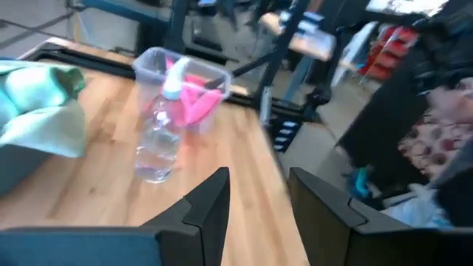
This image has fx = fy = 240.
how far is the green towel at (41, 111) off the gripper centerline, left or right?
Answer: 12.2 in left
How far must the end effector move forward until its tips are level with the green towel at (41, 111)?
Answer: Around 9.9 in
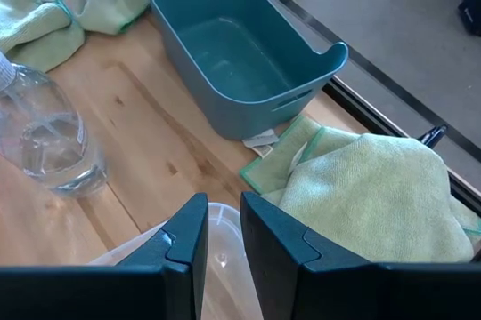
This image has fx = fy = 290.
how far is the green towel at (360, 185) off the gripper centerline, left or right?
Answer: 6.4 in right
How far must the end effector move forward until its tips are level with the green towel at (360, 185)?
Answer: Around 7.6 in
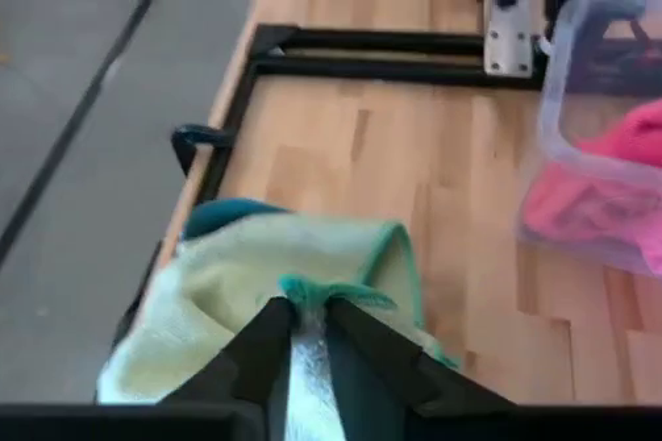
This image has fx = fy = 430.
how far is the pink towel at (579, 208) off the gripper centerline, left or right?
Answer: 10.1 in right
How far must the end effector move forward until its tips are level with the pink towel at (579, 208)?
Answer: Around 10.1 in
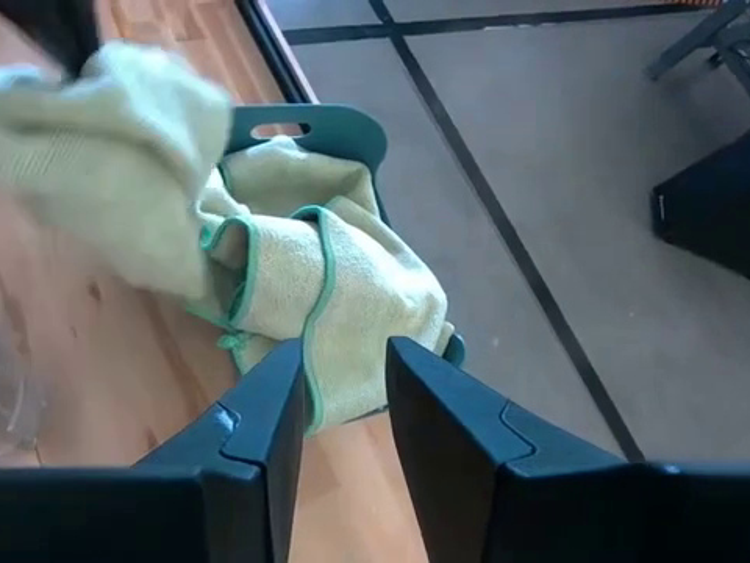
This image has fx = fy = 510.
how far is the towel at (253, 235) off the gripper centerline, left or right?
Answer: 1.8 in left
How far must the end effector move forward until its tips are level with the towel at (253, 235)?
Answer: Around 8.2 in
